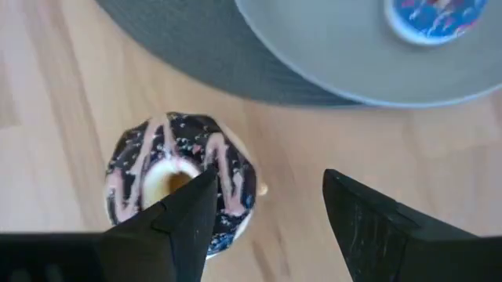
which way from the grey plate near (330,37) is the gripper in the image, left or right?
left

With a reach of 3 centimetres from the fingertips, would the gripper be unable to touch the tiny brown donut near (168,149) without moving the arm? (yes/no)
Yes

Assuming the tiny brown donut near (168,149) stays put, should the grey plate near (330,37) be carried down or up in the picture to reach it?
down

